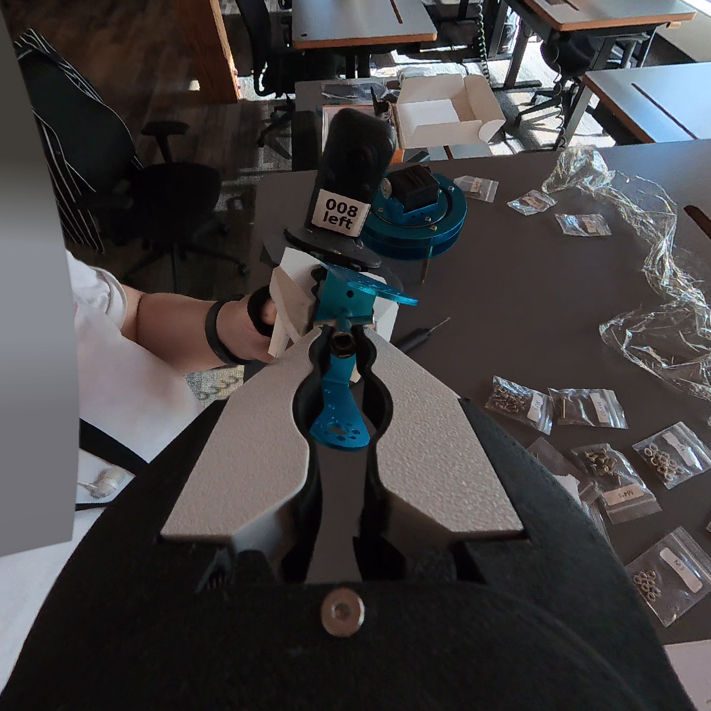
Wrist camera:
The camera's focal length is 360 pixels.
Checking: how far is the spot at pixel (x=92, y=331) from my camera right now, in metres?
Answer: Looks like 0.279 meters.
Depth reading at the spot at pixel (x=389, y=425), in metres?
Answer: I'd estimate 0.088 meters.
Tell me how far it is between the spot at pixel (x=362, y=498) and the spot at pixel (x=573, y=255). [metres]
Answer: I'd say 0.388 meters.
Which has more distance from the camera: the spot at pixel (x=253, y=11) or the spot at pixel (x=671, y=47)?
Answer: The spot at pixel (x=671, y=47) lies farther out.
what is distance of the spot at pixel (x=707, y=350) to the camera
[metres]
Answer: Approximately 0.372 meters.
